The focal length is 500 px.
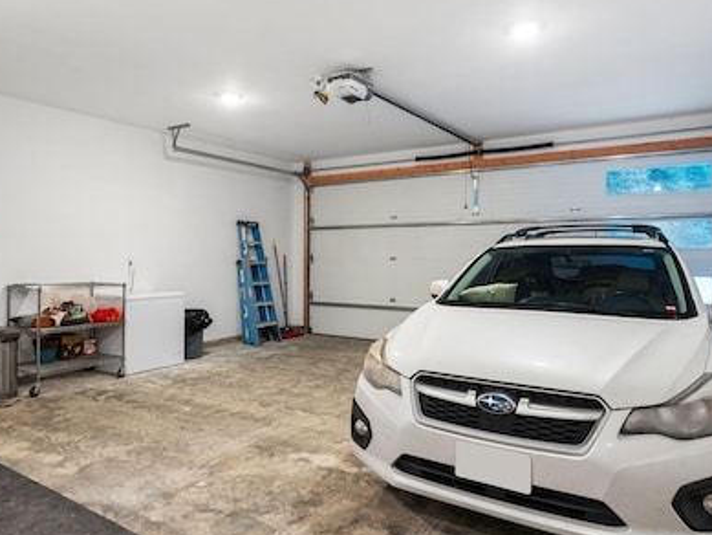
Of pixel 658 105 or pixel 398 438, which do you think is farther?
pixel 658 105

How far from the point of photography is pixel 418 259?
766cm

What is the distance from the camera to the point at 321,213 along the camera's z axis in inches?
335

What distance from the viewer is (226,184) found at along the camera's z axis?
24.3 ft

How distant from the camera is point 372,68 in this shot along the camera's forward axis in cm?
428

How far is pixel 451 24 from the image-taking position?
3.49 metres

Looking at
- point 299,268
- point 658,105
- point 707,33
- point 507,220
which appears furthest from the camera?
point 299,268

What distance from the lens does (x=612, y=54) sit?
4078 mm

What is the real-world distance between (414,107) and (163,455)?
13.6ft

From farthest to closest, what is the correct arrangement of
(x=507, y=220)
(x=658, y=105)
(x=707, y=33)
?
1. (x=507, y=220)
2. (x=658, y=105)
3. (x=707, y=33)

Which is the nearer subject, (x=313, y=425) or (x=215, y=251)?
(x=313, y=425)

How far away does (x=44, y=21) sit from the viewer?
328cm

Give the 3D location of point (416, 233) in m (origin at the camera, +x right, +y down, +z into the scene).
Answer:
(0.88, -0.52, 7.67)

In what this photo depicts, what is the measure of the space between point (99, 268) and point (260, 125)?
8.44 feet

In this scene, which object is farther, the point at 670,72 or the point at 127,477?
the point at 670,72

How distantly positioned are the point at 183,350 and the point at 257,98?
3131 mm

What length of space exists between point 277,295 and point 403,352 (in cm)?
632

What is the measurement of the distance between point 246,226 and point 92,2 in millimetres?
4779

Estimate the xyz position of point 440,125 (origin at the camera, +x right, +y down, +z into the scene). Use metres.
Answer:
(1.01, -1.74, 6.17)

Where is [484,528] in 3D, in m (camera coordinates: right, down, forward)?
(0.58, 1.20, 2.42)

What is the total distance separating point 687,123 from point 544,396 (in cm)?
545

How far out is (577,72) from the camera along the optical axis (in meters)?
4.47

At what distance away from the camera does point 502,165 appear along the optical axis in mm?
6972
